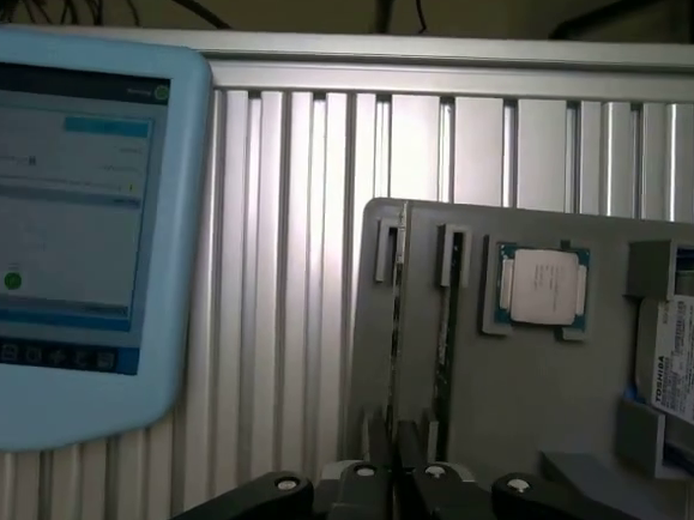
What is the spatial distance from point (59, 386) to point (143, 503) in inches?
3.77

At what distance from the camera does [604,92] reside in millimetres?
291

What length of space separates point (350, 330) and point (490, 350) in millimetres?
85

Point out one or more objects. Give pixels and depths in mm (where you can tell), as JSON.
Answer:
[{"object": "ram", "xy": [396, 325]}, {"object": "grey holder", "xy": [532, 425], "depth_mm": 280}]

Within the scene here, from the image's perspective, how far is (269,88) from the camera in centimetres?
29.4

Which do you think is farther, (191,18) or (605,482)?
(191,18)

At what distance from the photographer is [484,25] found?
3.799 ft

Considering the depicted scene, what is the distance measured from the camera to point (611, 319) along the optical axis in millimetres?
280

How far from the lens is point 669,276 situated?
0.24 m

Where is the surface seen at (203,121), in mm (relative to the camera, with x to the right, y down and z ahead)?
(-81, -78, 264)

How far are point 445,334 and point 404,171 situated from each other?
0.10 meters

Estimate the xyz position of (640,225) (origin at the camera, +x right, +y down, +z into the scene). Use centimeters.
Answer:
(17.8, -2.1, 28.2)

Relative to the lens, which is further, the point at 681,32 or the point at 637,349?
the point at 681,32

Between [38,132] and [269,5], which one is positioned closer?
[38,132]

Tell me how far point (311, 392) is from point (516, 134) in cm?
20.4

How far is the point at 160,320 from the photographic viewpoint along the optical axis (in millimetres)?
255

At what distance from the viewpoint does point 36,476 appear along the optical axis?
0.944ft

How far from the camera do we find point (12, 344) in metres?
0.26
